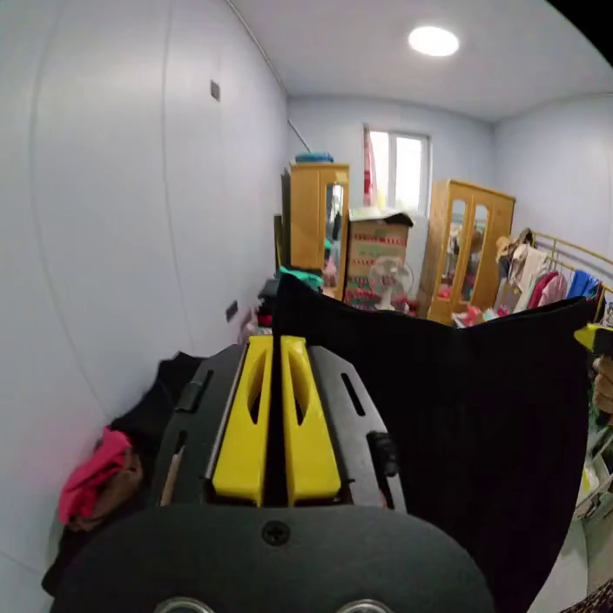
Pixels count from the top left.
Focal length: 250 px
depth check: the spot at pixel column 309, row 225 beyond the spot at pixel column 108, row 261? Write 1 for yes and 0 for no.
1
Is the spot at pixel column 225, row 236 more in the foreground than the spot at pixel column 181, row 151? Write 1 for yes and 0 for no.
0
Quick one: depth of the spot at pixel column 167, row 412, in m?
The distance from the camera to the spot at pixel column 167, row 412 is 0.73 meters.
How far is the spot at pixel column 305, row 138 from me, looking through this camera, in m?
From the look of it, the spot at pixel column 305, row 138 is 3.07 meters from the camera.
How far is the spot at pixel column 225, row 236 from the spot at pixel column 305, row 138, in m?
The direct distance between the spot at pixel column 225, row 236 and the spot at pixel column 305, row 138 works out to 2.51 meters.
